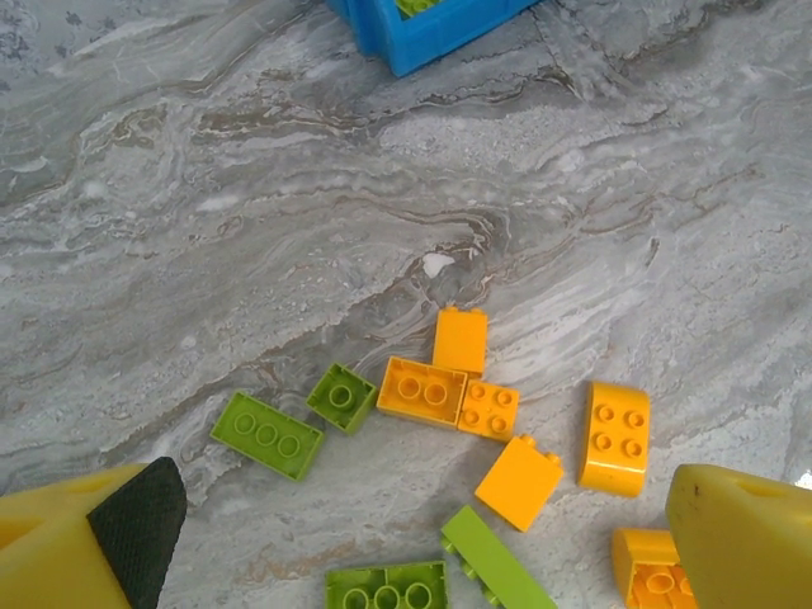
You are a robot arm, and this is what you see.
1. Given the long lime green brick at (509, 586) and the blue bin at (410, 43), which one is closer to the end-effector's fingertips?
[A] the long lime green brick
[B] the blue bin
A
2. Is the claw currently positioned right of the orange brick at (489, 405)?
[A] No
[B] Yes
A
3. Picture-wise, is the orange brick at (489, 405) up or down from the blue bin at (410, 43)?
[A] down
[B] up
A
